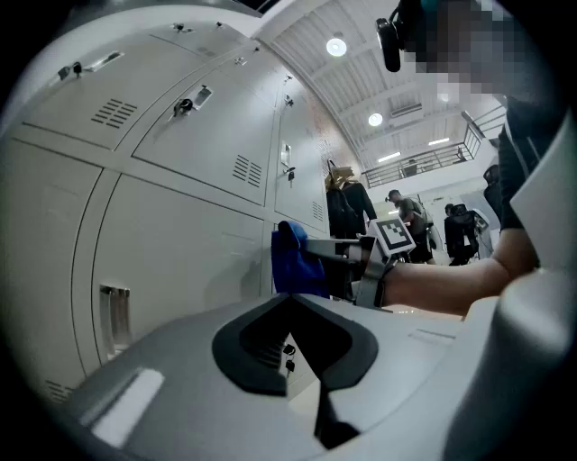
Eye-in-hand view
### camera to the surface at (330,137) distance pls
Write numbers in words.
three hundred nineteen centimetres

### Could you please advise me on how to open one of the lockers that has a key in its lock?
Turn the key gently to unlock it, then pull the door open slowly without bending the key.

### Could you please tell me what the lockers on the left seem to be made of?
The lockers seem to be made of painted metal.

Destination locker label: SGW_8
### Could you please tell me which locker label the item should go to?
Locker SGW_8

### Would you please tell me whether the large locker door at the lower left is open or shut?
The locker door at the lower left is shut.

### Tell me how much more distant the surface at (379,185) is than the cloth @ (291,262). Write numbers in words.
three hundred ninety-five centimetres

